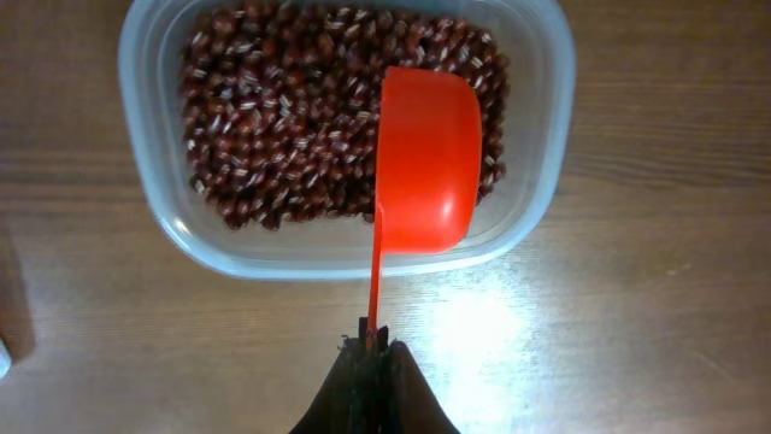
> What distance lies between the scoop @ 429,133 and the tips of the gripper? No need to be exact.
0.06 m
